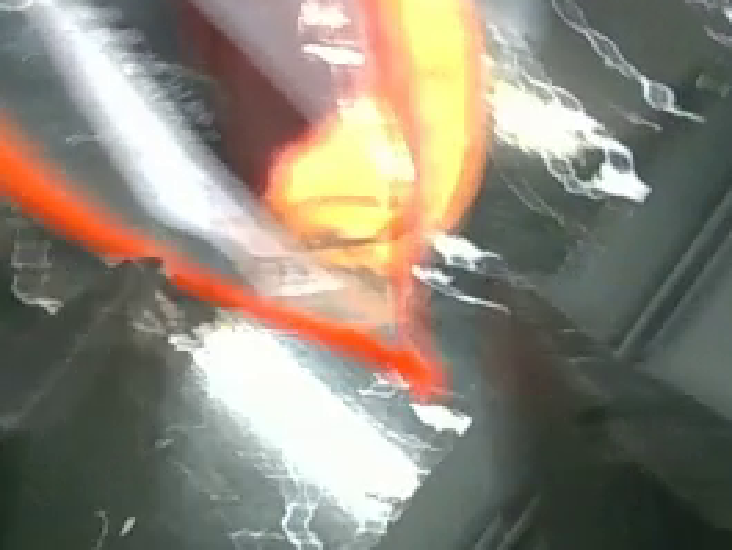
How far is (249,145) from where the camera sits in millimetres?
350

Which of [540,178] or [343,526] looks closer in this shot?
[343,526]

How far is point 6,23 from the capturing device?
1.095 feet

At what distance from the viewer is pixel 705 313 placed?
0.387 meters

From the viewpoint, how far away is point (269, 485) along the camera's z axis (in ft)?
1.129

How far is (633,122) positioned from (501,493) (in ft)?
0.453

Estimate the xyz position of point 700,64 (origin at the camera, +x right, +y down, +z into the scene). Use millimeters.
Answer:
(124, -78, 396)

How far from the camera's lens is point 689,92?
39.4cm

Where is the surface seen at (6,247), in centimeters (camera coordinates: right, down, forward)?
(-11.1, -0.9, 32.9)

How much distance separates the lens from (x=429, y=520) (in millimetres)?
357

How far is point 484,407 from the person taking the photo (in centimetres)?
36.5

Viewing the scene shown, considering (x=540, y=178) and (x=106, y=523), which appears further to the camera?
(x=540, y=178)

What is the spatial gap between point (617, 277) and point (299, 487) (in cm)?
13.1

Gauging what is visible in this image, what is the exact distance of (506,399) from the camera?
36.8 centimetres

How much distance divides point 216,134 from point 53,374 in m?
0.235

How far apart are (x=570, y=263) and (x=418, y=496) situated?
0.309ft

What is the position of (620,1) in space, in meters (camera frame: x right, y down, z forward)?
(0.093, -0.100, 0.389)

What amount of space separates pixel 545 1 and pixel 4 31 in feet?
0.615

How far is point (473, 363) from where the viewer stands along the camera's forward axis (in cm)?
36.5

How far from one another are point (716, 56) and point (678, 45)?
0.053 ft
